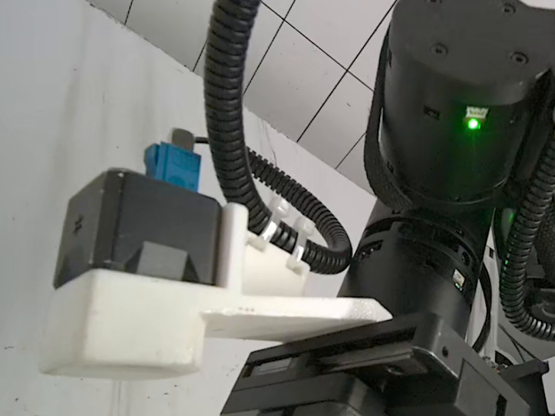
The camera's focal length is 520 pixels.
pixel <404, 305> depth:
18.3 cm
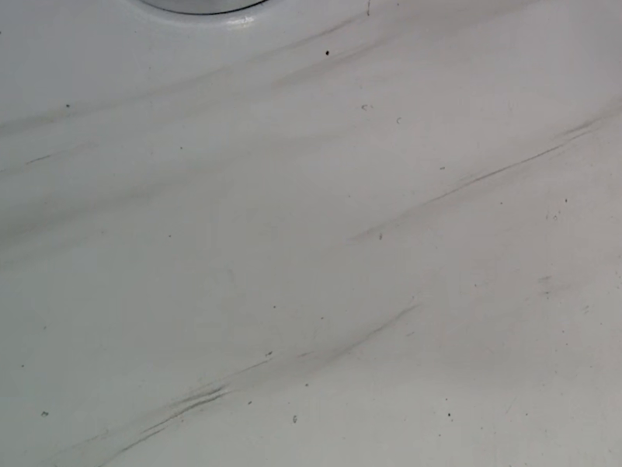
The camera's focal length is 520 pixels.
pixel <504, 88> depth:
30.4 cm
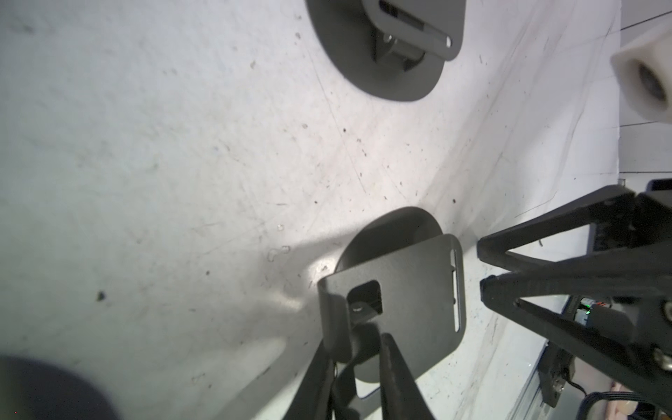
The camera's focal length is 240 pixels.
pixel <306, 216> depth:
8.9 cm
